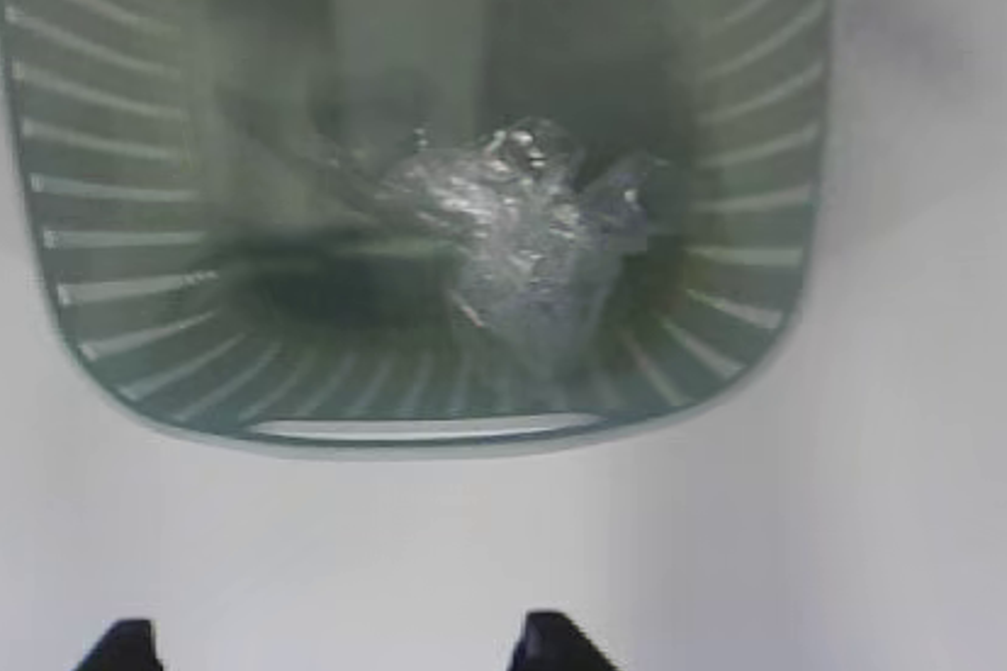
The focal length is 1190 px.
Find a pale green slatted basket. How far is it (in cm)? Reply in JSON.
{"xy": [54, 227], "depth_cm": 24.4}
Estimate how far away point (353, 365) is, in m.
0.295
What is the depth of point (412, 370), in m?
0.288
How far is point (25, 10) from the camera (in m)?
0.245
